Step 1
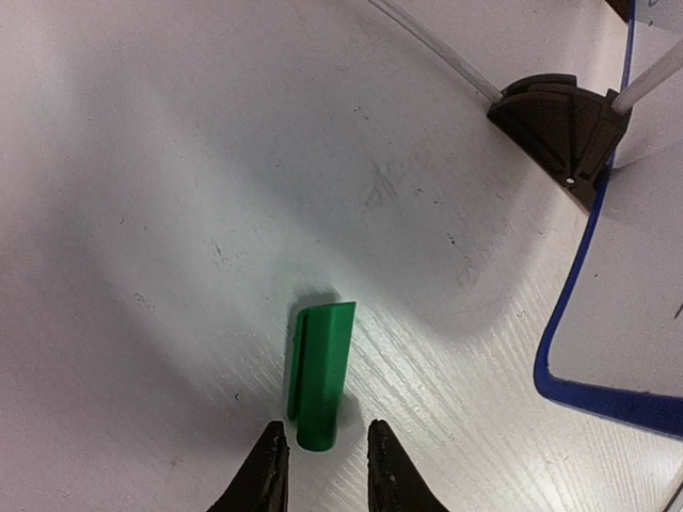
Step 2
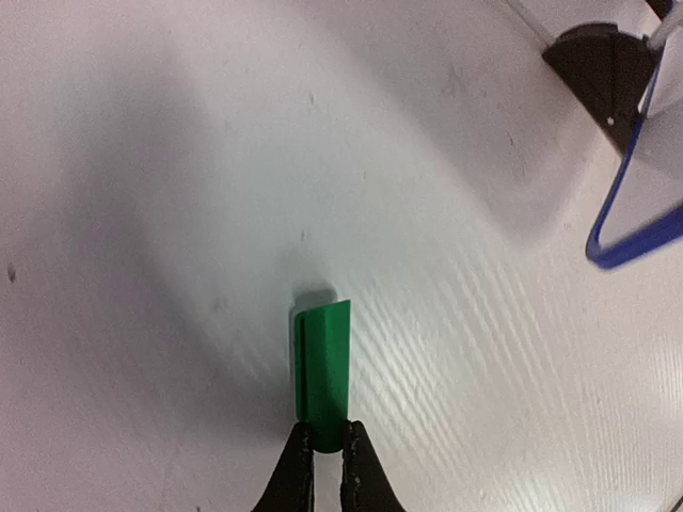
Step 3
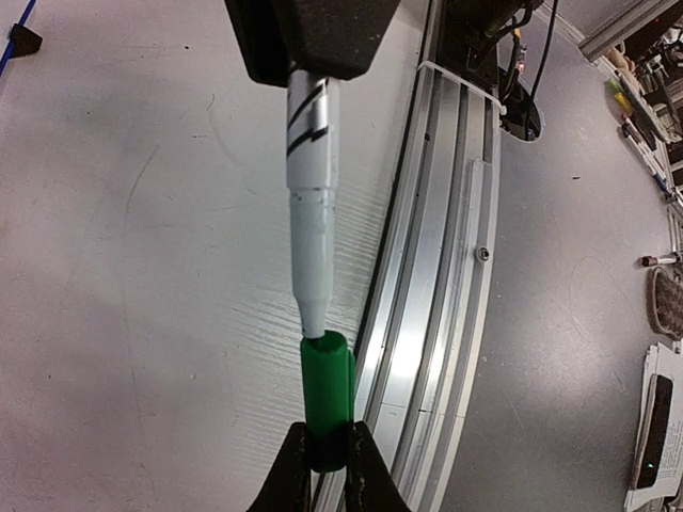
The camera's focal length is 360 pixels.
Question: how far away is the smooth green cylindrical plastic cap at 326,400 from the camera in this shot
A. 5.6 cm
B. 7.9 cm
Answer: B

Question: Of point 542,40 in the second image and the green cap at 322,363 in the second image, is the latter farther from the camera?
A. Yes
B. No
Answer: B

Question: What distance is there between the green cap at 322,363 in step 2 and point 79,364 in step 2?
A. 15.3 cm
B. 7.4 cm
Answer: B

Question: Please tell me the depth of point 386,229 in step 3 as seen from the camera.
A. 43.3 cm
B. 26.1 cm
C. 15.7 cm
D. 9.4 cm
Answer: B

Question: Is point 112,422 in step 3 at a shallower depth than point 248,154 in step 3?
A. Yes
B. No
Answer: A

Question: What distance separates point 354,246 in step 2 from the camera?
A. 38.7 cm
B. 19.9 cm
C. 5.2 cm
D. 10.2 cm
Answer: D

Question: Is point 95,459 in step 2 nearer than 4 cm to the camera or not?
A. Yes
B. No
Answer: B

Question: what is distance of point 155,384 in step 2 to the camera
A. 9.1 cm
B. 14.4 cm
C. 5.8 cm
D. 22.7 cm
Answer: A

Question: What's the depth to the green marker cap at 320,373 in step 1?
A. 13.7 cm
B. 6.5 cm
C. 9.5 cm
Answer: C

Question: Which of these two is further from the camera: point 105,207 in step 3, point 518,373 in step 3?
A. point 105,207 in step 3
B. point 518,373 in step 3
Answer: B

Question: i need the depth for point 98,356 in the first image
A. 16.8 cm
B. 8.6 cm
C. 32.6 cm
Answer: B

